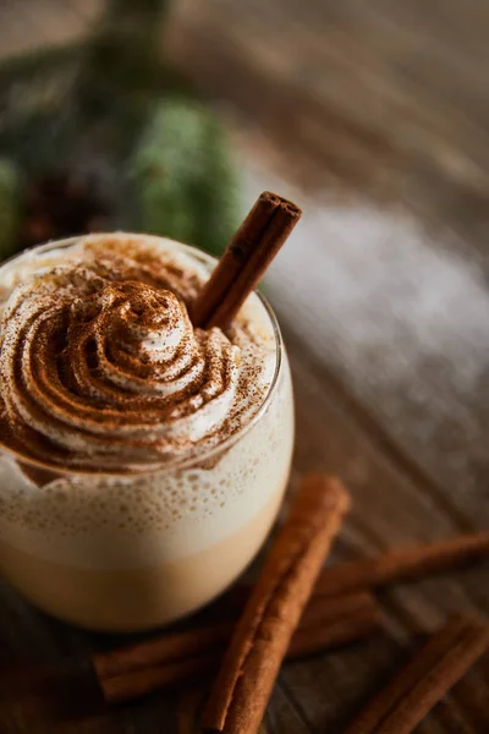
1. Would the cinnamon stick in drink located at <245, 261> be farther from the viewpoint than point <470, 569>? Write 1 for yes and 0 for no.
0
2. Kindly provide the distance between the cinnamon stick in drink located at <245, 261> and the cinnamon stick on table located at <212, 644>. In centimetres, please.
10.5 centimetres
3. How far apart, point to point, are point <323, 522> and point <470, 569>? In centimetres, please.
4.9 centimetres
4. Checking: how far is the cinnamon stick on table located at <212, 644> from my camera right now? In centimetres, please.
34.4 centimetres
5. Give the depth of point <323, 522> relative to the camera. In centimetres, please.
36.6 centimetres
